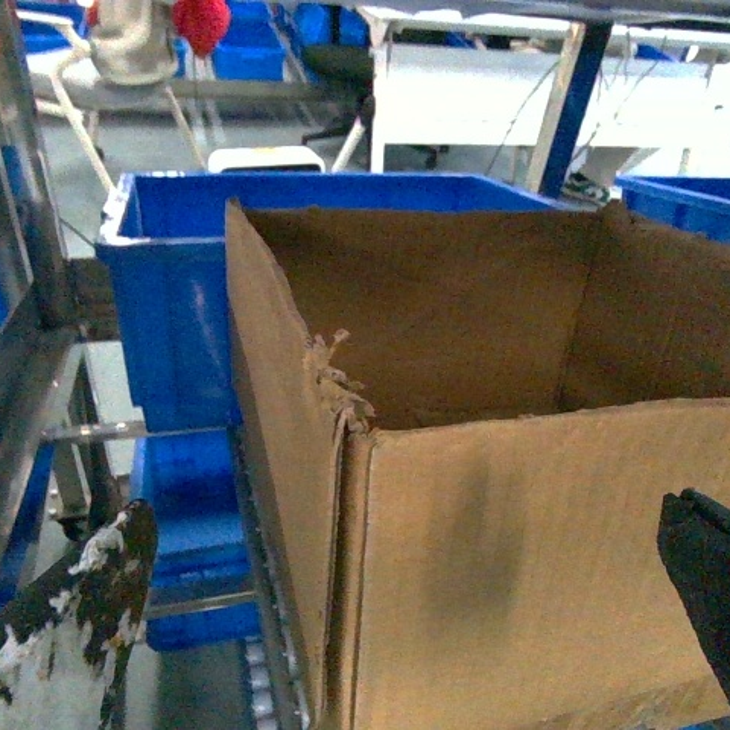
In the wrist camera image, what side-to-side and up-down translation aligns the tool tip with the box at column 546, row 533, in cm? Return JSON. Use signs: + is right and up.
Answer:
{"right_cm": 5.1, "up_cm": -7.4}
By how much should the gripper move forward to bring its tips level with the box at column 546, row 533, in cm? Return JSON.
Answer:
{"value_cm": 7.0}
